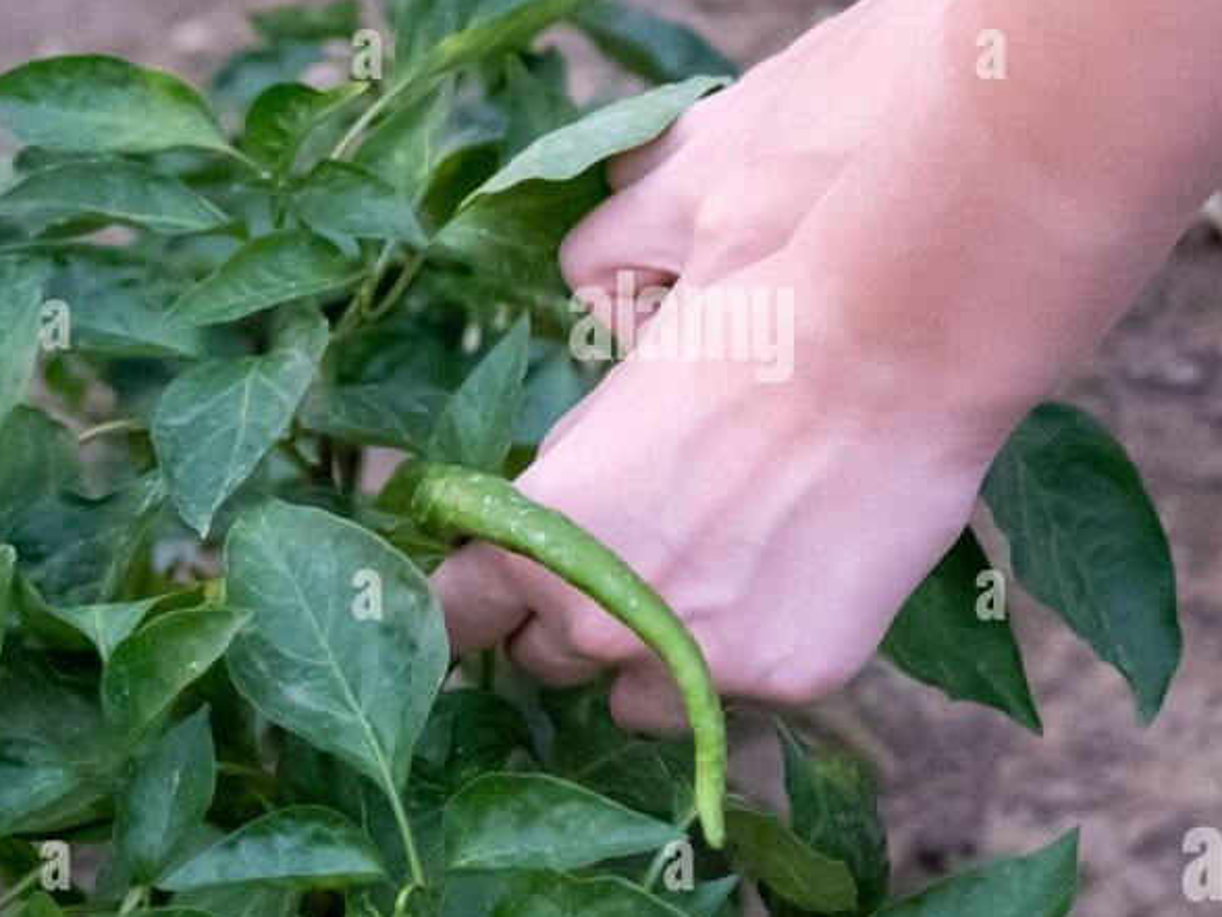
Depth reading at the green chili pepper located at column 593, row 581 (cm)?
97.6
